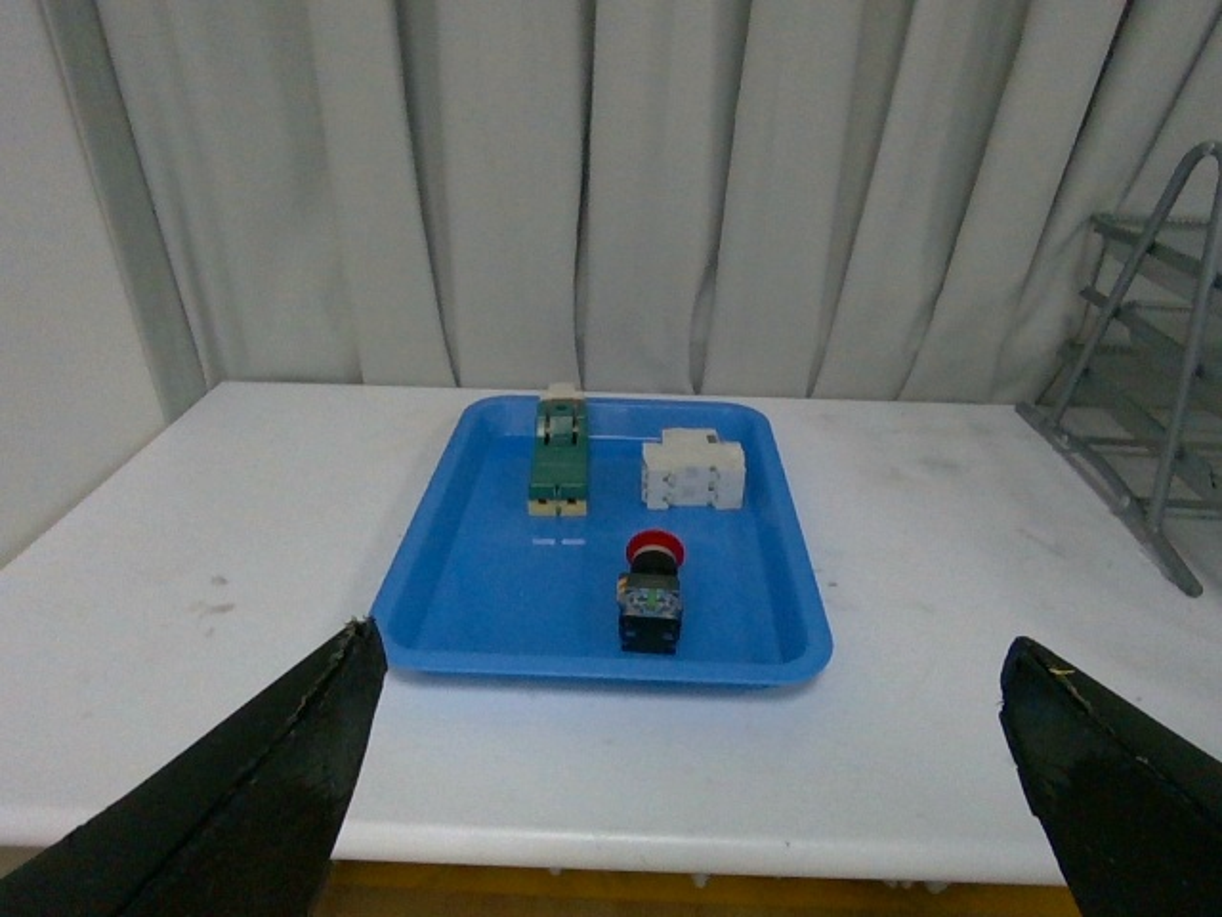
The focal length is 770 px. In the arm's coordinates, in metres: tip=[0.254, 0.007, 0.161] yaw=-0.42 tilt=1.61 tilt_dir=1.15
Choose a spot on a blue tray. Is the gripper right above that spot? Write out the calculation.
Blue tray: pixel (493, 591)
Spot straight below the gripper: below the image
Error right in the image ~ -0.082 m
Error up in the image ~ 0.328 m
Image right, in the arm's axes = (cos(yaw), sin(yaw)) = (cos(-0.42), sin(-0.42)) = (0.913, -0.408)
Image up, in the arm's axes = (-sin(yaw), cos(yaw)) = (0.408, 0.913)
Move = error right * image right + error up * image up = -0.082 * (0.913, -0.408) + 0.328 * (0.408, 0.913) = (0.059, 0.333) m
New position = tip + move = (0.254, 0.007) + (0.059, 0.333) = (0.313, 0.340) m
Length of the move = sqrt(0.059**2 + 0.333**2) = 0.338 m
Lined up (within 0.02 m)? 0.338 >= 0.02, so no
